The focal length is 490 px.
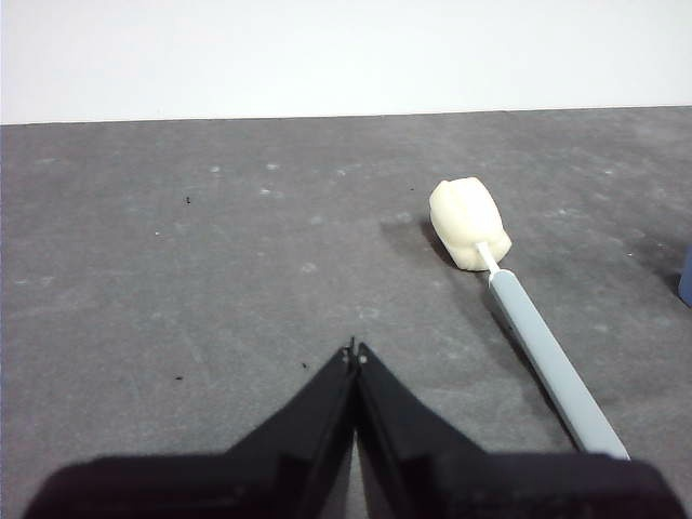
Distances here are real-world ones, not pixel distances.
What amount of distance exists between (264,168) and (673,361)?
431 mm

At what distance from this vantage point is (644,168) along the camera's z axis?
626 mm

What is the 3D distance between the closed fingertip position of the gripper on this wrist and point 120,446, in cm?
17.4

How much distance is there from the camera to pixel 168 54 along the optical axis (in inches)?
25.31

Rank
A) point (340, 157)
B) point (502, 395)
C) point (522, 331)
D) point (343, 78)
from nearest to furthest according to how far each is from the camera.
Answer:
point (502, 395), point (522, 331), point (340, 157), point (343, 78)

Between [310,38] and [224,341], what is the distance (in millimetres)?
509

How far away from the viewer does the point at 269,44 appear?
26.30 inches

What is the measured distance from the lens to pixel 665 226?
0.49 meters

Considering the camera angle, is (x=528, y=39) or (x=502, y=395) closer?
(x=502, y=395)

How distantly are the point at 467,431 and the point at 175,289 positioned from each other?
8.87 inches

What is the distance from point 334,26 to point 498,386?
0.56 m

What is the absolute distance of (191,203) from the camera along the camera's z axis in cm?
47.7

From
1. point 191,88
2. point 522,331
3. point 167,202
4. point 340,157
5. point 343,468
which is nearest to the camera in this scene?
point 343,468

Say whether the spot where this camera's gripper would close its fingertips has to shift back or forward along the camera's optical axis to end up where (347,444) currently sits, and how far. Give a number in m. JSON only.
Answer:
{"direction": "back", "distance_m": 0.019}

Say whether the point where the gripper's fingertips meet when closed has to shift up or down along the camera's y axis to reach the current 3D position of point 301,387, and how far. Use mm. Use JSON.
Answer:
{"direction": "down", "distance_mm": 47}

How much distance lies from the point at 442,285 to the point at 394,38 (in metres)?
0.47

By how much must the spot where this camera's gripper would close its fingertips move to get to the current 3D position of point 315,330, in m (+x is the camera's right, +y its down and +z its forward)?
(-0.026, 0.020, 0.196)

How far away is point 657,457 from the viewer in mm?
256

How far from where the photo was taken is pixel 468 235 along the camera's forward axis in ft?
1.26

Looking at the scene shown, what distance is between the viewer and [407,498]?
0.228 ft

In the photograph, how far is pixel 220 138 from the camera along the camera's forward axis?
63.9 centimetres

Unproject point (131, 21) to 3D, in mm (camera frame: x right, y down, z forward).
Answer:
(-277, -298, 613)

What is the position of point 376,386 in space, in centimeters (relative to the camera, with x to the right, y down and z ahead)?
(0.5, 2.7, 10.4)

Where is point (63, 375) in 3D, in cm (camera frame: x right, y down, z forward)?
(-16.6, 6.6, 28.2)

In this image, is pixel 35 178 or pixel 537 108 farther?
pixel 537 108

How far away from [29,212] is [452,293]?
0.38 metres
